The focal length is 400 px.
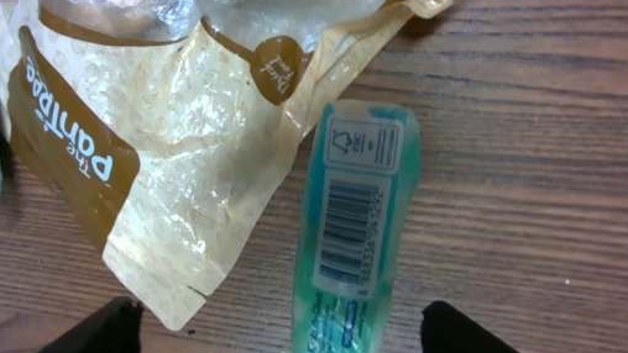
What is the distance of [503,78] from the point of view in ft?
0.46

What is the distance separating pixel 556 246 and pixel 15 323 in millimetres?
240

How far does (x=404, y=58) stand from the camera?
0.14 metres

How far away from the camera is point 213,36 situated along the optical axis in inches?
4.99

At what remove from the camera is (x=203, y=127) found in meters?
0.13

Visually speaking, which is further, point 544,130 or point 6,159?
point 6,159

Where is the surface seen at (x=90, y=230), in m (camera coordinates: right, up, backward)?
(-0.087, -0.021, -0.151)

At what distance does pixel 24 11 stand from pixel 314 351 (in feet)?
0.49

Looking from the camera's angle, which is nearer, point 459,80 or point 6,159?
point 459,80

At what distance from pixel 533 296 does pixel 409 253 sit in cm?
4.6

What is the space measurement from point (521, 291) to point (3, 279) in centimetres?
22.8

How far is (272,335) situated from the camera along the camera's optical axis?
168mm

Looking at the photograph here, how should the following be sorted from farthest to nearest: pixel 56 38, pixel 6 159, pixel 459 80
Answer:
pixel 6 159 → pixel 459 80 → pixel 56 38

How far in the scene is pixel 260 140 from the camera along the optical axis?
13.3 cm

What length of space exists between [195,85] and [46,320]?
0.475ft

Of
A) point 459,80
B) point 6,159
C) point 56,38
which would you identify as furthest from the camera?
point 6,159

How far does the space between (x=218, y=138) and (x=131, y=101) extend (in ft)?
0.10

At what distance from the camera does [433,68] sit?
143 millimetres

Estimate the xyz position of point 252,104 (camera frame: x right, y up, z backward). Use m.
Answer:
(-0.020, 0.024, -0.131)

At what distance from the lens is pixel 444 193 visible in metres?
0.15

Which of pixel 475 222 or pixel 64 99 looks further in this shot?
pixel 475 222

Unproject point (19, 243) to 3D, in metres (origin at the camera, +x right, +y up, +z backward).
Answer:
(-0.138, -0.032, -0.179)

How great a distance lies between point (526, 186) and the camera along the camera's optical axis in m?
0.14
